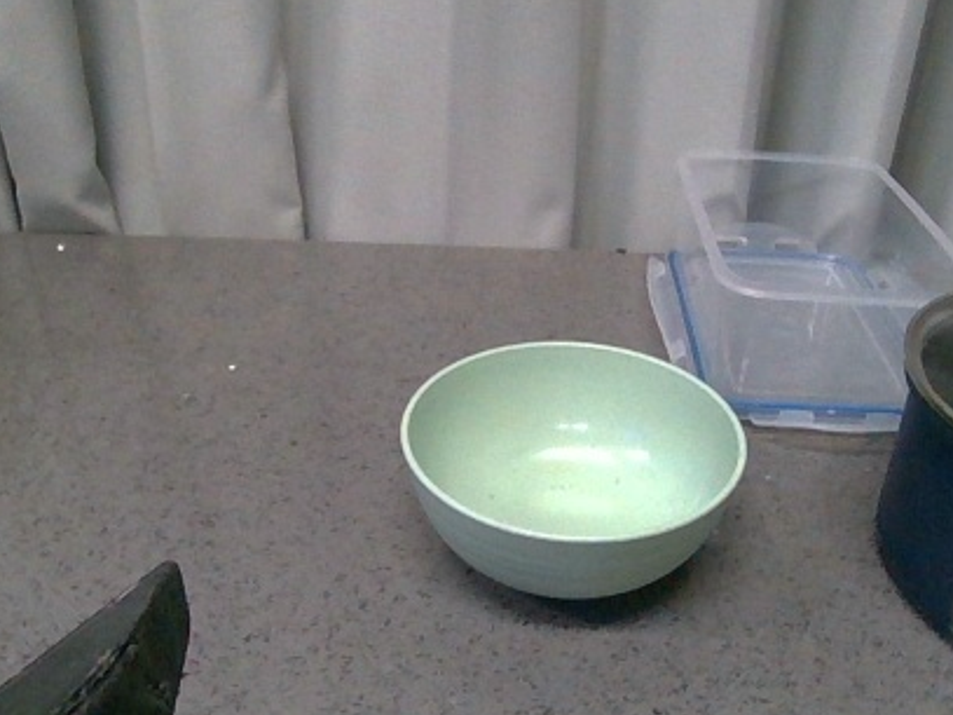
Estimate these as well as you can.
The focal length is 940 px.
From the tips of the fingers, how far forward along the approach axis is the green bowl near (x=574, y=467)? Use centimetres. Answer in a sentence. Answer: Depth-wise, along the approach, the green bowl lies in front of the fingers by 27 centimetres.
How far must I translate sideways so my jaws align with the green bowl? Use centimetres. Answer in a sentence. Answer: The side offset from the fingertips to the green bowl works out to 4 centimetres to the right.
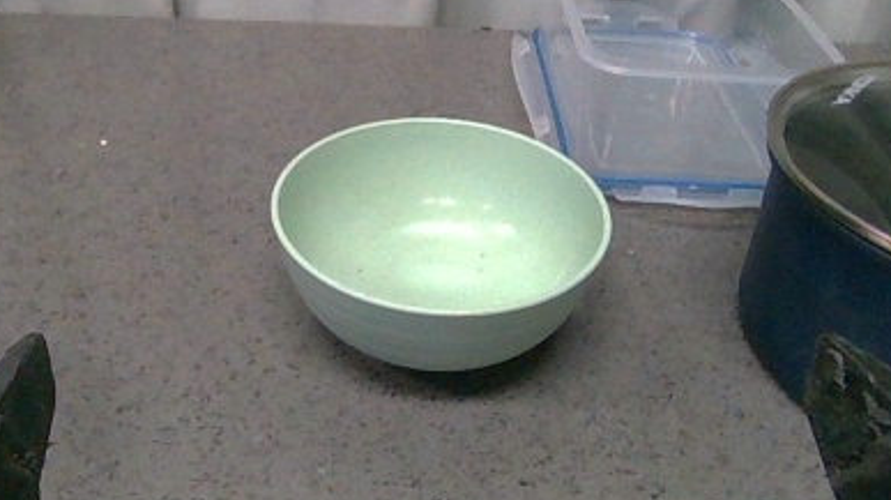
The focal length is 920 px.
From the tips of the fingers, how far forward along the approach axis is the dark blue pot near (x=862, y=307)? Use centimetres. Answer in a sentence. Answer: Depth-wise, along the approach, the dark blue pot near (x=862, y=307) lies in front of the fingers by 17 centimetres.
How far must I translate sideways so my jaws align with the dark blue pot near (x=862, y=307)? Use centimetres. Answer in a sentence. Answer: The side offset from the fingertips to the dark blue pot near (x=862, y=307) works out to 17 centimetres to the right.
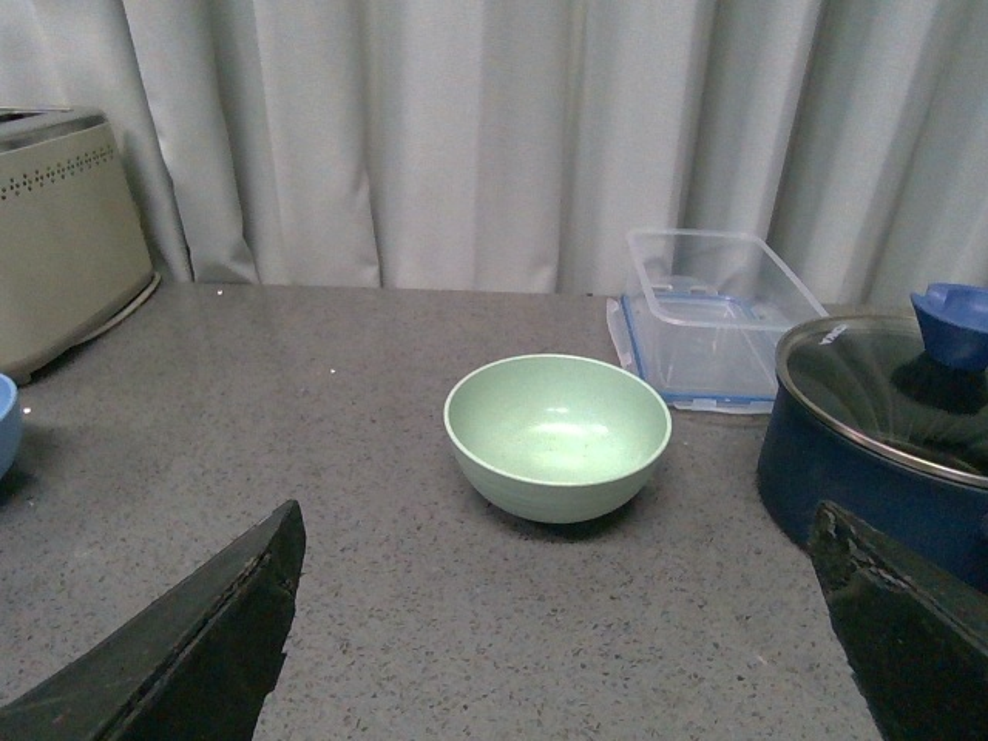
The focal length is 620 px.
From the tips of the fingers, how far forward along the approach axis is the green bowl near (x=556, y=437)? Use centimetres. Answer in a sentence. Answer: Depth-wise, along the approach, the green bowl lies in front of the fingers by 27 centimetres.
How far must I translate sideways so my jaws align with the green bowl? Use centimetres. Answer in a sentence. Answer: The side offset from the fingertips to the green bowl works out to 3 centimetres to the right.
